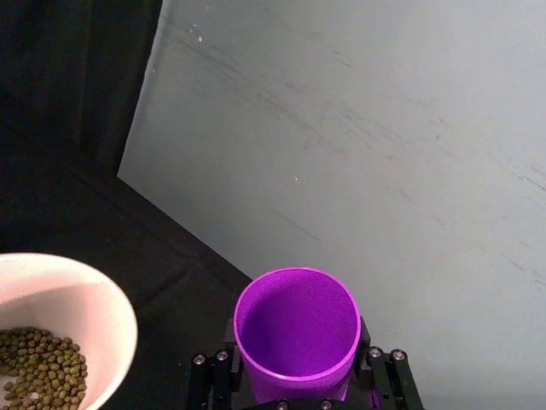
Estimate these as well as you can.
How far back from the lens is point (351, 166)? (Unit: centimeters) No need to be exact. 64
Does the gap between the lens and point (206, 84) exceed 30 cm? yes
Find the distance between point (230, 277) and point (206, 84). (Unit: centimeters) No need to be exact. 46
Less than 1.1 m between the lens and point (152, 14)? yes
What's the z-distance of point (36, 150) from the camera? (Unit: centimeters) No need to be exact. 45
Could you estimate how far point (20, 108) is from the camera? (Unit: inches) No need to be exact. 20
